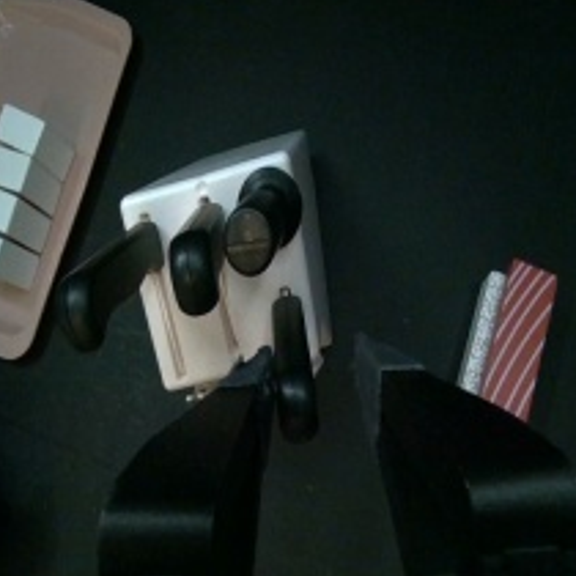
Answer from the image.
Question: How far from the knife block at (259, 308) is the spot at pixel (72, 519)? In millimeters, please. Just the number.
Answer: 221

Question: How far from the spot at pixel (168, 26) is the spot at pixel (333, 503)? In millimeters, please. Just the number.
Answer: 319

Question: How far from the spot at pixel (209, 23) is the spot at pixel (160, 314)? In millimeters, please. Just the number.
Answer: 254

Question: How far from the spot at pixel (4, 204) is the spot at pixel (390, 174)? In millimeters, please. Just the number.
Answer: 277

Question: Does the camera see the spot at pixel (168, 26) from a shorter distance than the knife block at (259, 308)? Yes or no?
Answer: No

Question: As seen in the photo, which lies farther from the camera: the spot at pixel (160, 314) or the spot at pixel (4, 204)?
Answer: spot at pixel (4, 204)

